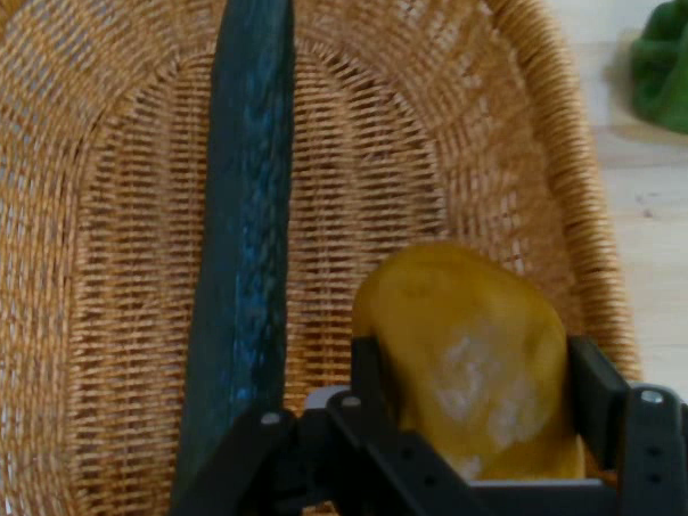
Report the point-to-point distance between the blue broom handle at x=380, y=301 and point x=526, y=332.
The camera can't see the blue broom handle from here.
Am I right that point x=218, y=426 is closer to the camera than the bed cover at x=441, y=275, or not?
I can't see the bed cover here.
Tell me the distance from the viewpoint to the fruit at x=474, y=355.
Approx. 0.163 metres
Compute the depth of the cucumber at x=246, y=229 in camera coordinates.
Approx. 0.273 metres
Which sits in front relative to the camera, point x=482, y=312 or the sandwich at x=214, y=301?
I can't answer that: there isn't a sandwich in the photo.
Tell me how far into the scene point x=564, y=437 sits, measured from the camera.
Approx. 0.162 metres
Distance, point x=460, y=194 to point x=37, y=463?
Approx. 0.221 metres
